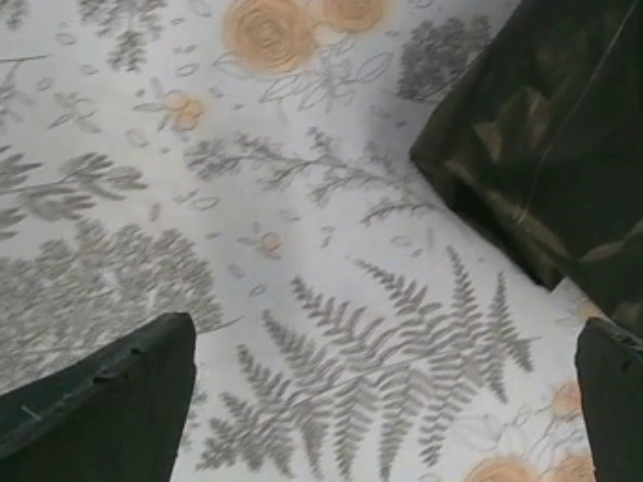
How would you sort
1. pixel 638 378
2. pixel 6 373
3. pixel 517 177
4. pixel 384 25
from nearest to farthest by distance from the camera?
pixel 638 378 → pixel 517 177 → pixel 6 373 → pixel 384 25

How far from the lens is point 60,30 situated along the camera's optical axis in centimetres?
30.8

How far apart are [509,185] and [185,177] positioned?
13.6cm

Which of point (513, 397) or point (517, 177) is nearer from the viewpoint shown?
point (517, 177)

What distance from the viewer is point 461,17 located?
1.103 ft

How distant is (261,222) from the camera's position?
31.9cm

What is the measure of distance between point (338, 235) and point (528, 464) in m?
0.140

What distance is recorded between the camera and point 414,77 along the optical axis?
1.088 ft

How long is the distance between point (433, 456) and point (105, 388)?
0.812 feet

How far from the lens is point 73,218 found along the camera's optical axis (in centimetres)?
30.7

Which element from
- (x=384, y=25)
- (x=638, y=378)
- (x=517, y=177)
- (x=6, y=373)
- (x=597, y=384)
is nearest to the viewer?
(x=638, y=378)

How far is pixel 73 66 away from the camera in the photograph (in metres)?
0.309

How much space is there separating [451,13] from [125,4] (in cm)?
14.5

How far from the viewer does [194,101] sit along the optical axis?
0.316 m

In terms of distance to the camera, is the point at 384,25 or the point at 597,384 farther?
the point at 384,25

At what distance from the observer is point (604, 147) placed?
27.3 cm

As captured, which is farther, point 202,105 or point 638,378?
point 202,105

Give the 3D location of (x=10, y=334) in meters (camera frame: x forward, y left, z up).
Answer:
(0.301, 0.123, -0.037)

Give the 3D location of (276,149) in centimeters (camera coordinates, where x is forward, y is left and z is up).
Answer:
(32.1, 1.9, 4.0)

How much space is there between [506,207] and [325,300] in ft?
0.300

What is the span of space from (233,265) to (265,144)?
5.4 cm

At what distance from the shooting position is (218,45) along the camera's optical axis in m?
0.318

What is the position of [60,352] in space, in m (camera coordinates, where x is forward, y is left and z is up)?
(0.304, 0.105, -0.045)
